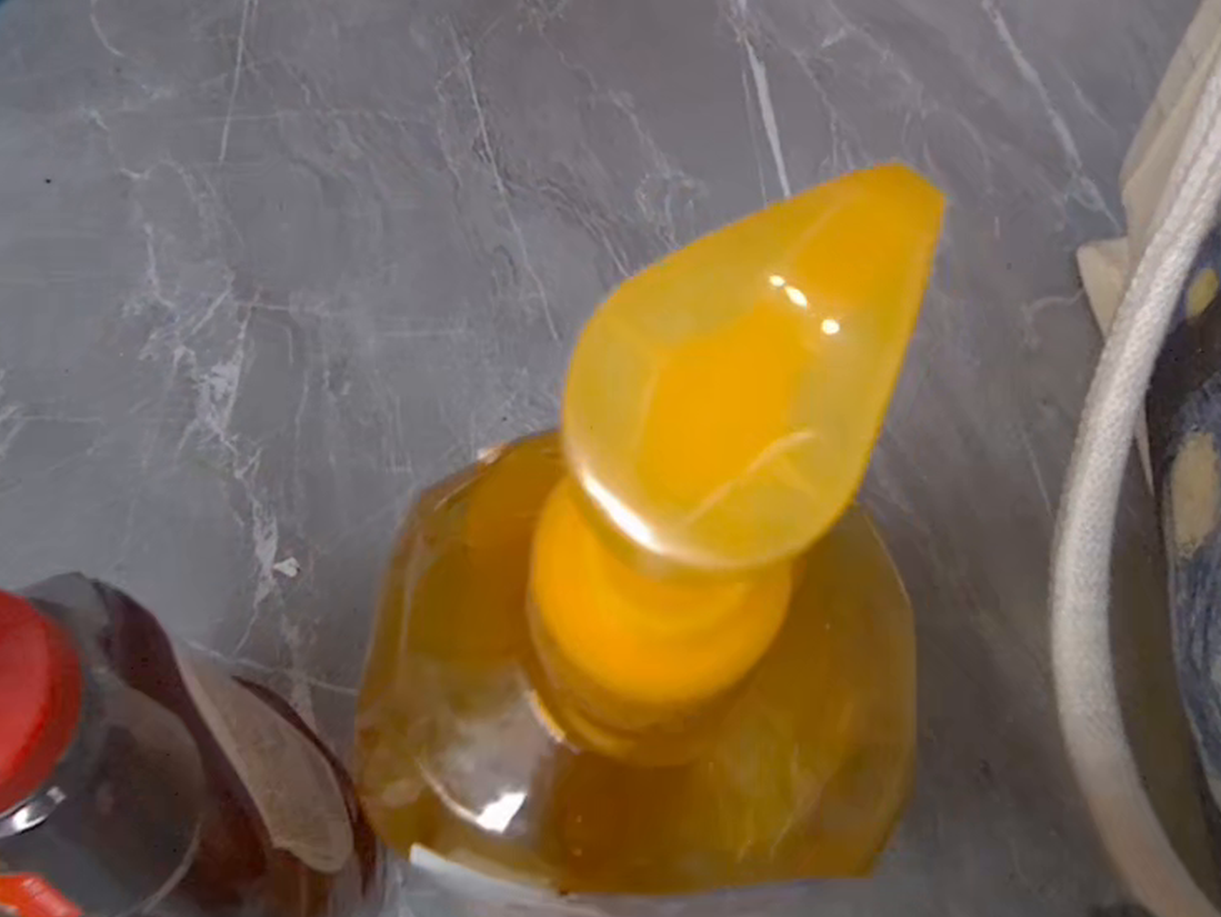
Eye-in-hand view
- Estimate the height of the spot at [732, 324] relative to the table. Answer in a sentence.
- The spot at [732, 324] is 26.8 centimetres above the table.
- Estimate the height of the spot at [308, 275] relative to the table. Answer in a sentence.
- Relative to the table, the height of the spot at [308, 275] is 0.0 centimetres.
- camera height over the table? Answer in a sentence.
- The camera is 36.5 centimetres above the table.
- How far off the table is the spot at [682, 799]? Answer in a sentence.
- Relative to the table, the height of the spot at [682, 799] is 19.7 centimetres.
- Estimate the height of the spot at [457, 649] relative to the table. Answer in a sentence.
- Relative to the table, the height of the spot at [457, 649] is 19.4 centimetres.
